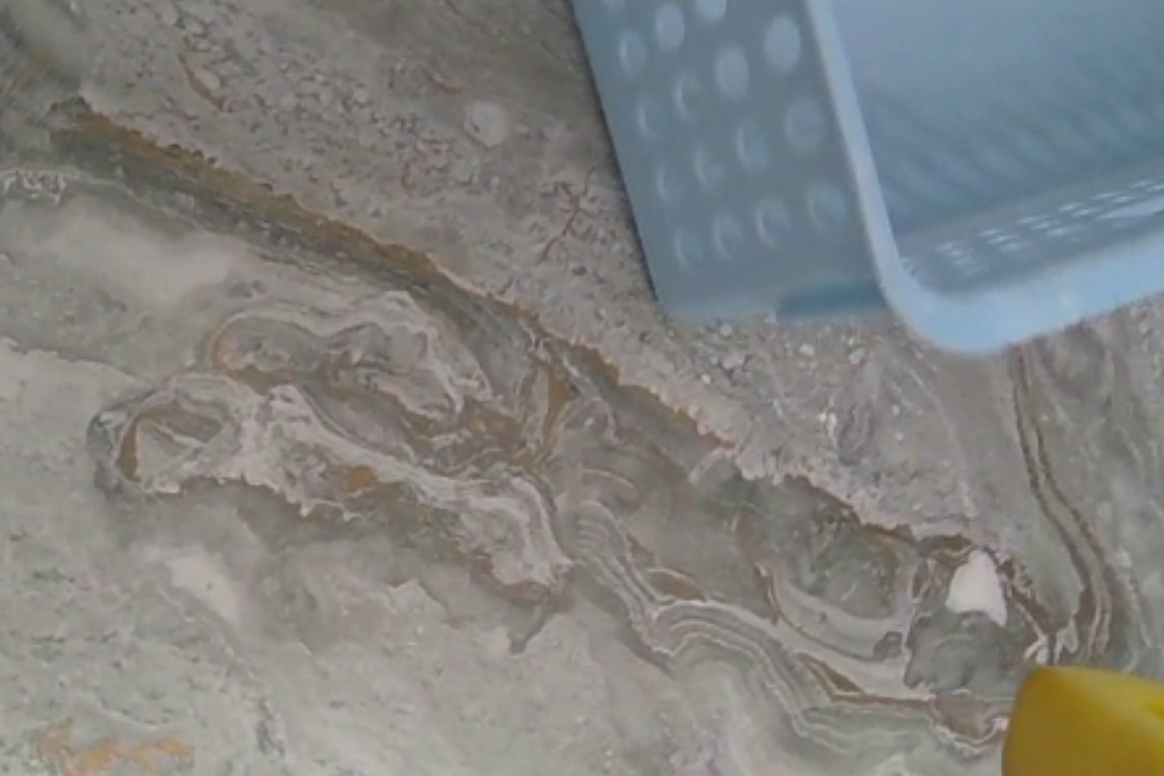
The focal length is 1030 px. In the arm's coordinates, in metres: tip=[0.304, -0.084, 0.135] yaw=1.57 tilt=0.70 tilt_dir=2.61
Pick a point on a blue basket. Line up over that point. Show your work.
Blue basket: at (945, 48)
Spot straight below the gripper: (250, 603)
Offset right in the image ~ 0.188 m
Offset up in the image ~ 0.144 m
Image right, in the arm's axes = (cos(yaw), sin(yaw)) = (cos(1.57), sin(1.57)) = (0.001, 1.000)
Image up, in the arm's axes = (-sin(yaw), cos(yaw)) = (-1.000, 0.001)
Move = offset right * image right + offset up * image up = 0.188 * (0.001, 1.000) + 0.144 * (-1.000, 0.001) = (-0.144, 0.188) m
New position = tip + move = (0.304, -0.084) + (-0.144, 0.188) = (0.160, 0.104) m
Distance to move = sqrt((-0.144)**2 + 0.188**2) = 0.237 m
Lined up before the move (within 0.02 m)? 0.237 >= 0.02, so no
